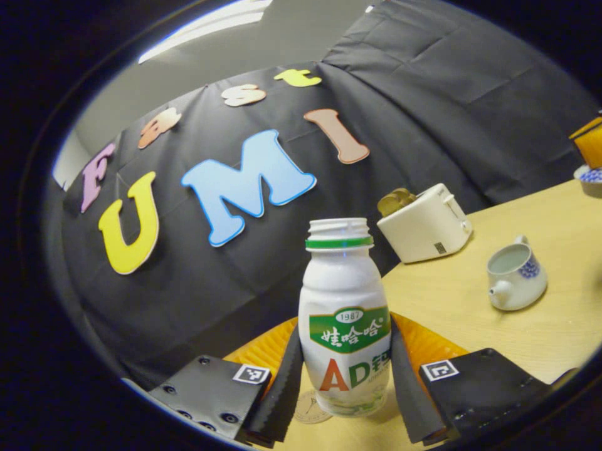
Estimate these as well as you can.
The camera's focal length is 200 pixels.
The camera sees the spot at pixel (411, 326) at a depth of 9.7 centimeters.
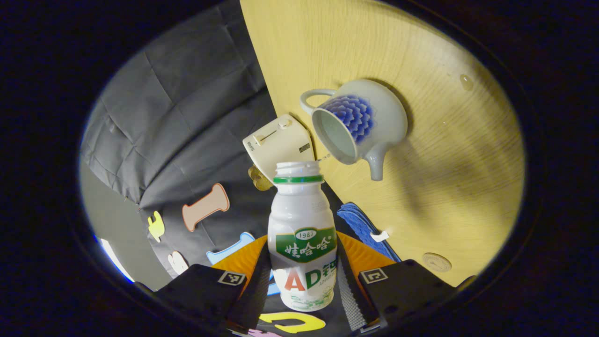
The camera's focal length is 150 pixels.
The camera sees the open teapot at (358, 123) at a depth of 8.3 centimeters.
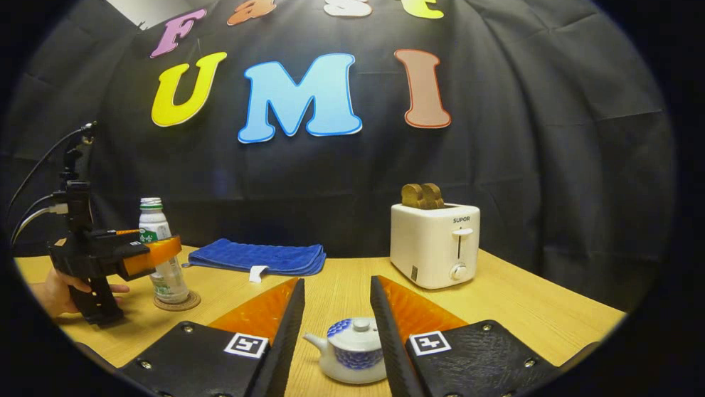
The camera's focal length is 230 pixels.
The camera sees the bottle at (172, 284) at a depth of 24.4 centimeters.
